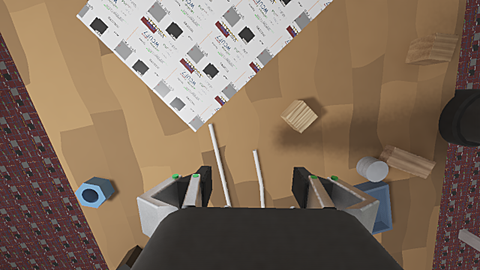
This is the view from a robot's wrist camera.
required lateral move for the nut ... left
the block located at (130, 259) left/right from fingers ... left by 7.6 inches
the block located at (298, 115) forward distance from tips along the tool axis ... 3.5 inches
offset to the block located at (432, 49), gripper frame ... right by 9.2 inches, then up by 5.0 inches, then forward by 4.0 inches
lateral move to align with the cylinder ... right by 7.7 inches
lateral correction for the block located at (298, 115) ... right by 2.7 inches
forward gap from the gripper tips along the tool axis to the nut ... 3.7 inches
